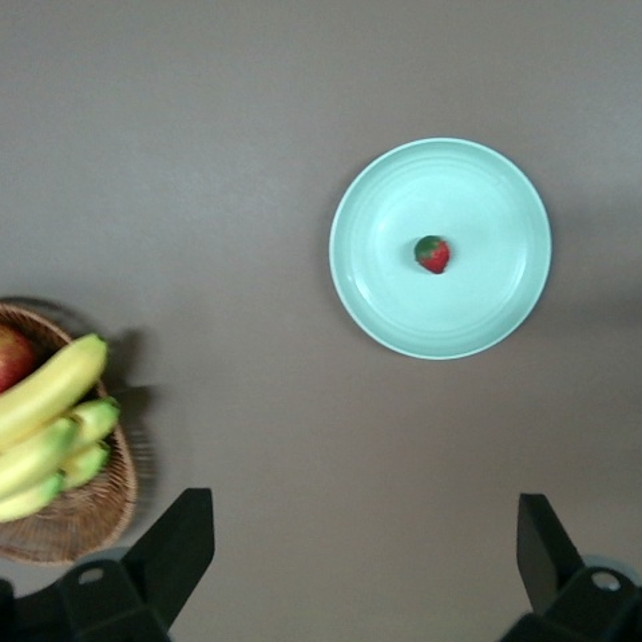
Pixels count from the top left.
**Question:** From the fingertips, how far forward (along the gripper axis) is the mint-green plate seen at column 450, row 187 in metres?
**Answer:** about 0.323 m

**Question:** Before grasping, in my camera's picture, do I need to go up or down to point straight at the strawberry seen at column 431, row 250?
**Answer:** up

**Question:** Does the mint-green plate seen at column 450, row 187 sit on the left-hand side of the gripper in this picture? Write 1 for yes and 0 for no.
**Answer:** 0

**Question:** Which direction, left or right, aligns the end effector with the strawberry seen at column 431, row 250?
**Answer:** right

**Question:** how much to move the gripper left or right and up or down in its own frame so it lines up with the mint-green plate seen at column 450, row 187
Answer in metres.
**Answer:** right: 0.056 m and up: 0.161 m

